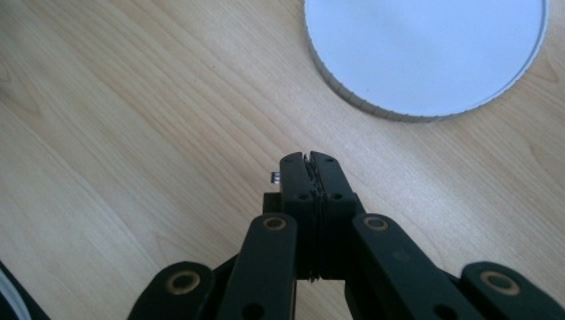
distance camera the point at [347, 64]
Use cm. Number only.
20.6
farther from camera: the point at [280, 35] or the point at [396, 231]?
point at [280, 35]
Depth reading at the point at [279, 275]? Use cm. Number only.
5.5
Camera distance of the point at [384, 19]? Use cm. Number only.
21.0
